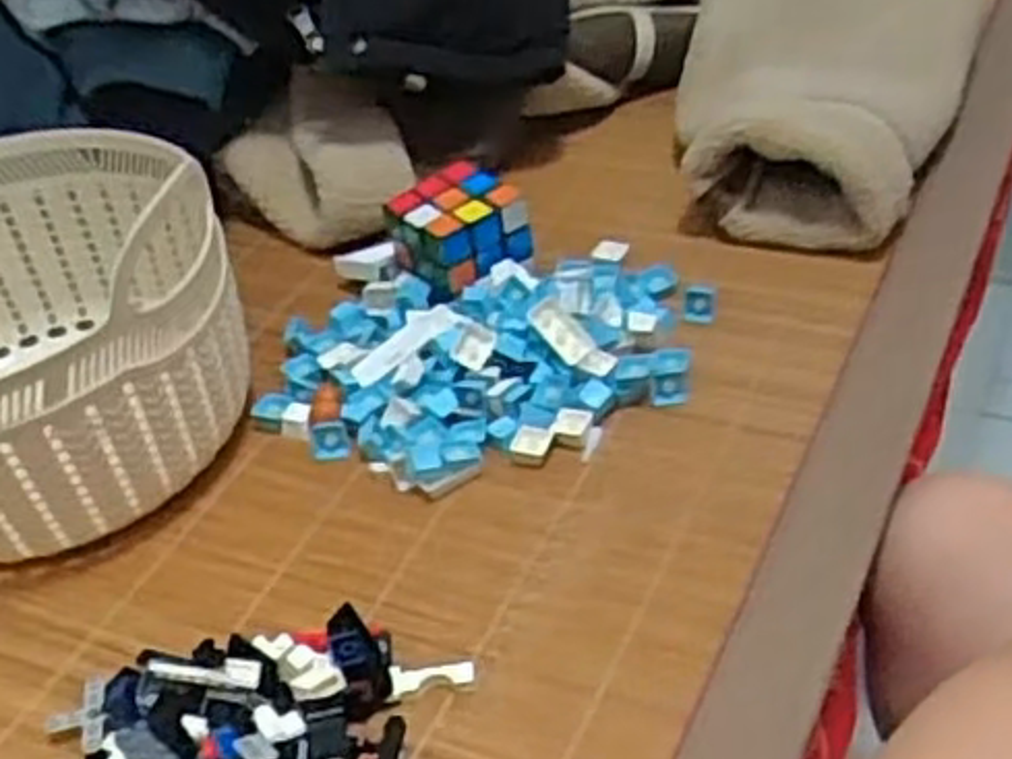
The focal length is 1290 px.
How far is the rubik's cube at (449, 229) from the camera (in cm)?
73.7
